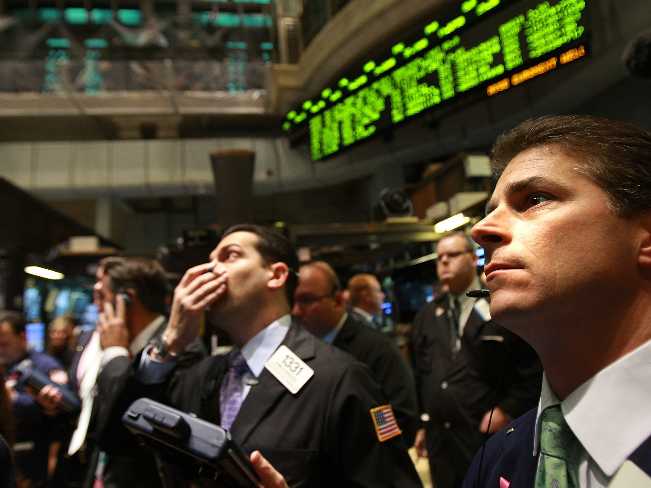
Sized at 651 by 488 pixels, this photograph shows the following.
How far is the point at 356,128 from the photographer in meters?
5.58

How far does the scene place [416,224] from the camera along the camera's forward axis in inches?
133

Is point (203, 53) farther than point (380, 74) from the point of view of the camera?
Yes

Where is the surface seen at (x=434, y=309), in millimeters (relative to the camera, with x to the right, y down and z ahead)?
(689, 413, 2771)

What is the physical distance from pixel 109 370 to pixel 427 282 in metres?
2.41

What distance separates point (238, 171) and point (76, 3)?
7.79 metres

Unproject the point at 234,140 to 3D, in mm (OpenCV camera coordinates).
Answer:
(-1737, -1976, 8192)

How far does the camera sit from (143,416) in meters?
1.11

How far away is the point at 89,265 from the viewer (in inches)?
228

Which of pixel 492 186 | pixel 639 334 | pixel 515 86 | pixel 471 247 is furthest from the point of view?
pixel 515 86

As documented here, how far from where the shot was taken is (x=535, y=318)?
69 cm

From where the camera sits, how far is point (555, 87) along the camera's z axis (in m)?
2.96

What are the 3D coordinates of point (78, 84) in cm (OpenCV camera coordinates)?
(-393, -253, 677)

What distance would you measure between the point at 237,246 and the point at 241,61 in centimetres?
648

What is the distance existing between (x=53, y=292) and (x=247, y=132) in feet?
15.9

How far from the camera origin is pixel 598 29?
2321 millimetres

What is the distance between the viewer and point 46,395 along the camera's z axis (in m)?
2.14

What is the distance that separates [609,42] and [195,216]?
9096 mm

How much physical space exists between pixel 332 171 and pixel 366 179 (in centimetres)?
68

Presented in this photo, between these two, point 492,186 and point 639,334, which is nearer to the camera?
point 639,334

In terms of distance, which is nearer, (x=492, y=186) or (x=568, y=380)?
(x=568, y=380)

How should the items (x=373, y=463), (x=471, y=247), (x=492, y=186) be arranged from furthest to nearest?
(x=471, y=247) > (x=373, y=463) > (x=492, y=186)

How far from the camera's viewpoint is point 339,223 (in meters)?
8.82
